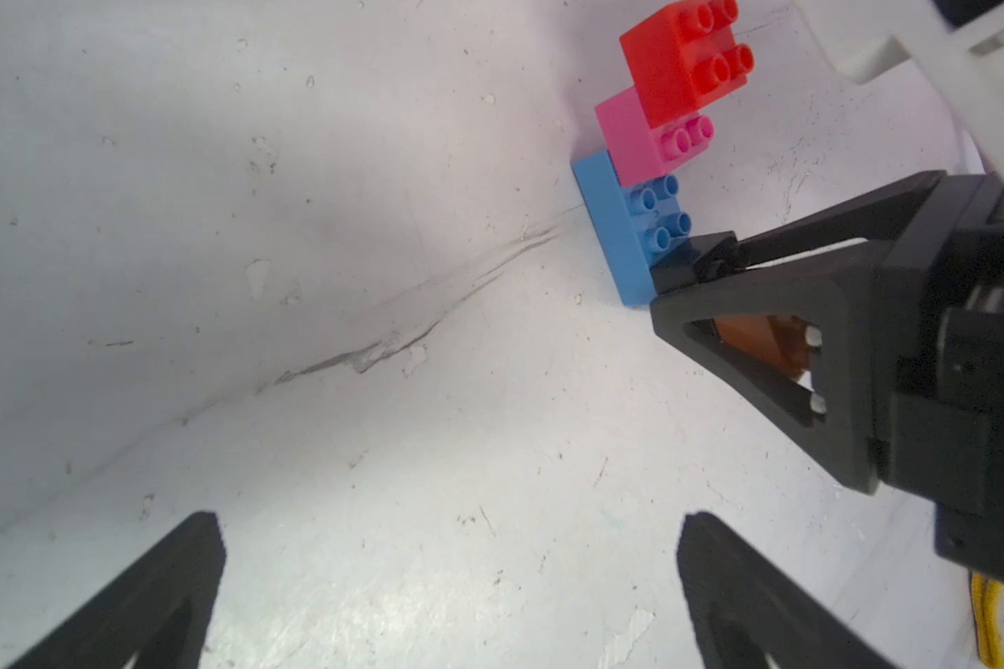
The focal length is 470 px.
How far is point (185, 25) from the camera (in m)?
0.134
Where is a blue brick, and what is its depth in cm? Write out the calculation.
Location: (641, 225)
Endpoints: (598, 237), (679, 207)
Size in the image = sqrt((679 - 598)^2 + (237 - 207)^2) = 86 px
Real size ≈ 3.7 cm
Depth = focal length * real size / size in the image = 470 * 3.7 / 86 = 20.2 cm
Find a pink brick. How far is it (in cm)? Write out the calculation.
Location: (645, 150)
Endpoints: (606, 146), (698, 114)
Size in the image = sqrt((698 - 606)^2 + (146 - 114)^2) = 97 px
Real size ≈ 3.7 cm
Depth = focal length * real size / size in the image = 470 * 3.7 / 97 = 17.9 cm
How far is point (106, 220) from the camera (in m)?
0.121
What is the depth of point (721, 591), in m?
0.083
